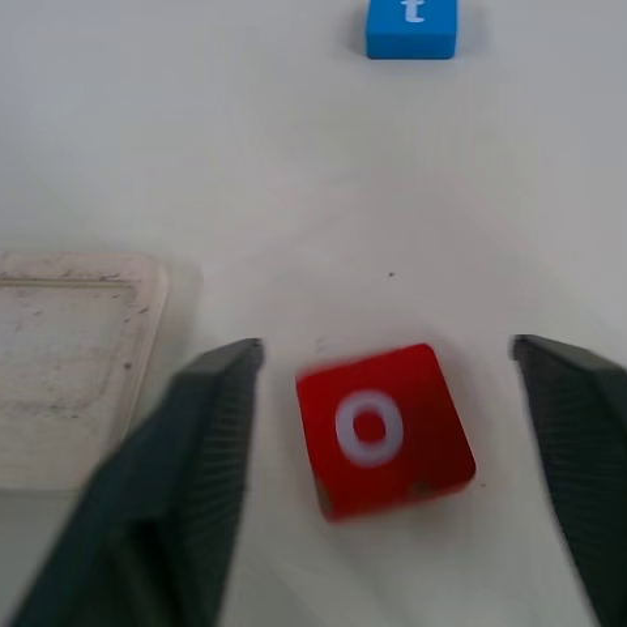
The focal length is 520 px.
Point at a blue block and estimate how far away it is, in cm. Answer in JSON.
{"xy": [404, 29], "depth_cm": 16.7}
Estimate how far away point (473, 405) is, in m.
0.112
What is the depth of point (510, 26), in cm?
18.2
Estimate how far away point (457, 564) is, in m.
0.097
